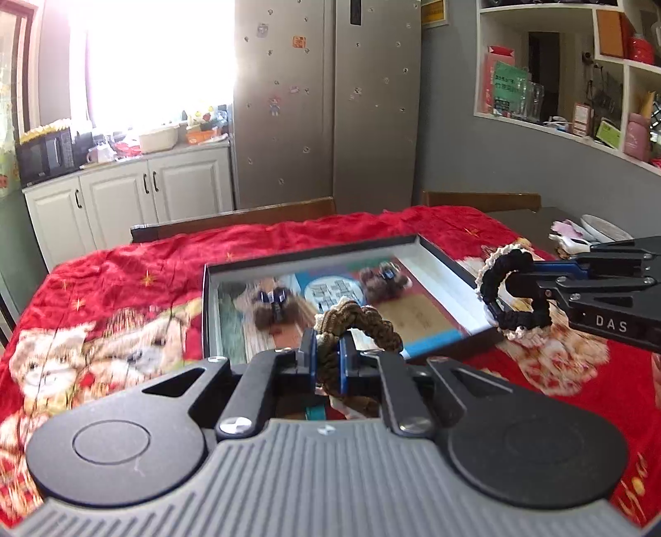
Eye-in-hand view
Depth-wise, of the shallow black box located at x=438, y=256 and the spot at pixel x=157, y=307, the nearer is the spot at pixel x=157, y=307.
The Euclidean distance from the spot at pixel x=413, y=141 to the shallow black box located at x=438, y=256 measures 125 centimetres.
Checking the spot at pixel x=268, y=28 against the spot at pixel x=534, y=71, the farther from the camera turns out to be the spot at pixel x=534, y=71.
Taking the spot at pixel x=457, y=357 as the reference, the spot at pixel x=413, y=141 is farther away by 119 centimetres.
